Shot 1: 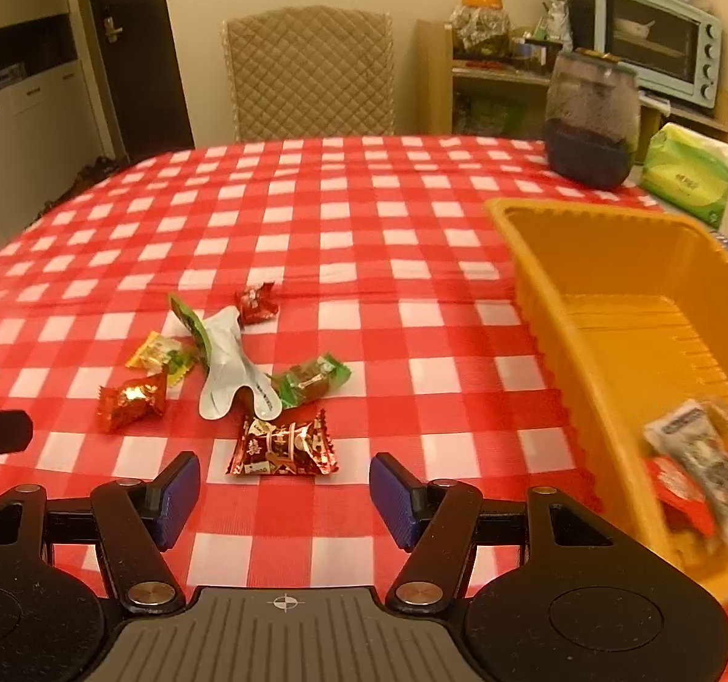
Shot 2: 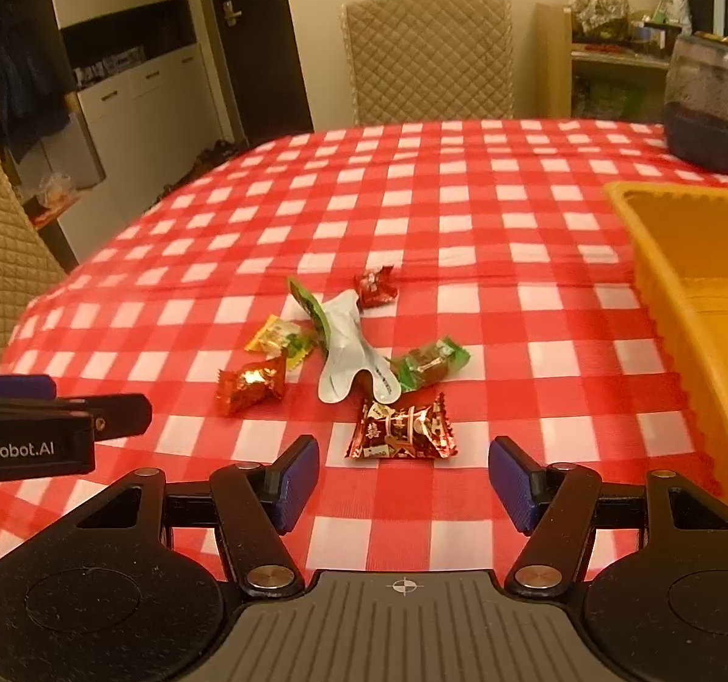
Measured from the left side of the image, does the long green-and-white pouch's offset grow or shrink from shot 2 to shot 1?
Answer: shrink
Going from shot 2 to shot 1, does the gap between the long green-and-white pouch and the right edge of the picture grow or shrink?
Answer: grow
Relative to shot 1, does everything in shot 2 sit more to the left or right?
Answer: right
